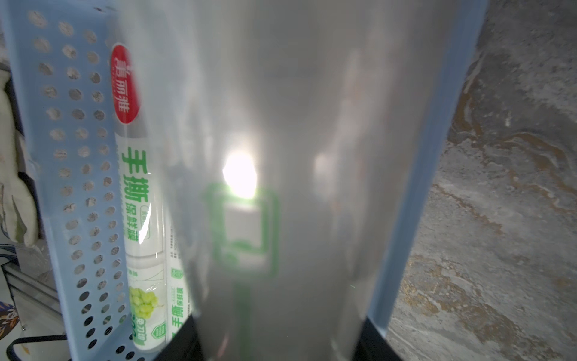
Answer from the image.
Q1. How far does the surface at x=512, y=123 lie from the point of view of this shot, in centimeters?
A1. Maybe 12.7cm.

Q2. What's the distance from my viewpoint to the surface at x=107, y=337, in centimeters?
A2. Maybe 22.5cm.

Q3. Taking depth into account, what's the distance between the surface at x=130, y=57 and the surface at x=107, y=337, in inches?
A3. About 10.8in.

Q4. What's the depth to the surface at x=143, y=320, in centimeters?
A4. 20.7cm.

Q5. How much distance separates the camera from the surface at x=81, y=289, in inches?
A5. Looks like 7.8in.

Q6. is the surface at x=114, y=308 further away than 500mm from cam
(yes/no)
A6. no

